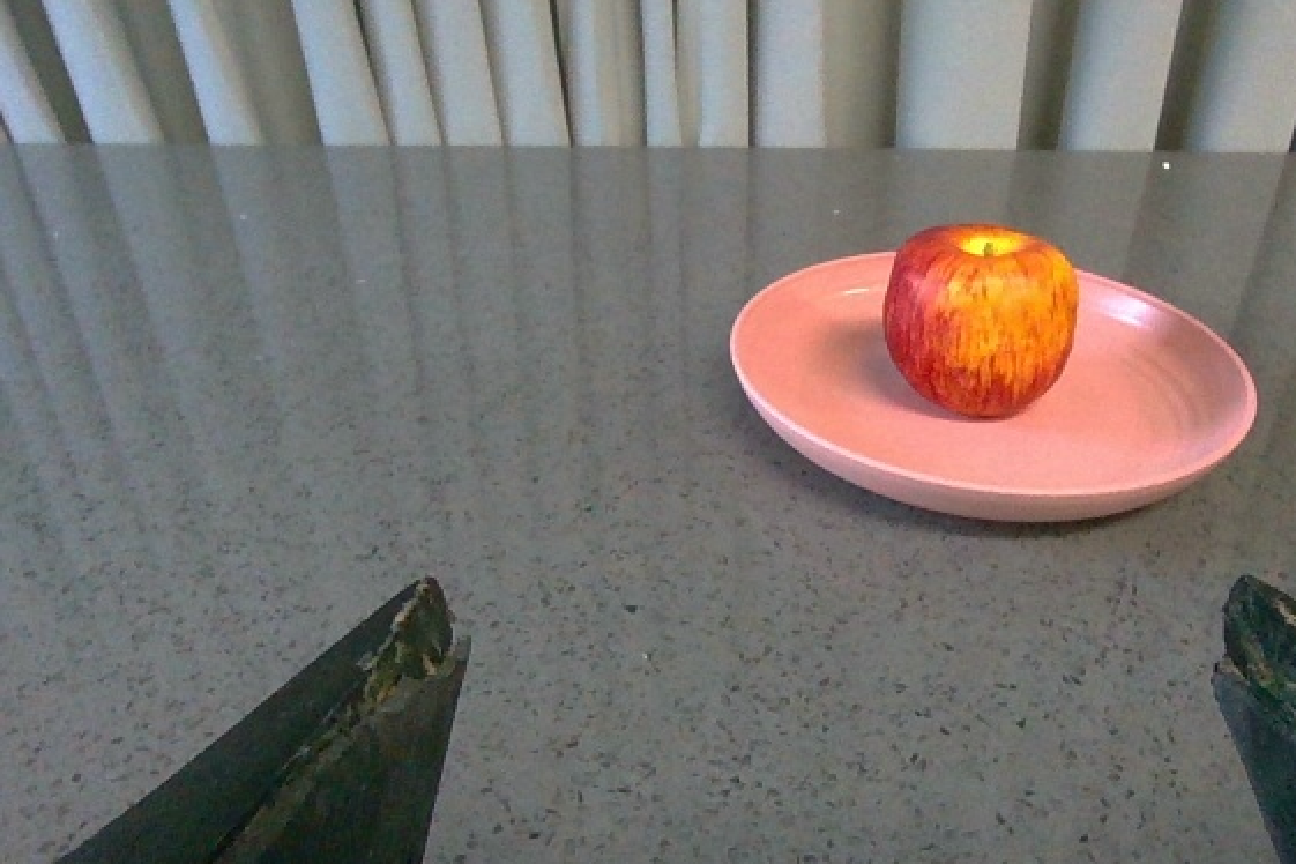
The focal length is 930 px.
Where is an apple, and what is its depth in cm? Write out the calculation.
Location: (982, 296)
Endpoints: (886, 301), (1072, 338)
Apparent span = √((1072 - 886)² + (338 - 301)²) = 190 px
Physical span ≈ 6.8 cm
Distance = focal length · physical span / apparent span = 930 · 6.8 / 190 = 33.3 cm
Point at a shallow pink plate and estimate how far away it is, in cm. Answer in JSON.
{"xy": [1151, 405], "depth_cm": 35.5}
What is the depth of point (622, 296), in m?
0.47
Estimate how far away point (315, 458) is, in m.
0.34
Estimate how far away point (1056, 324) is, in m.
0.33
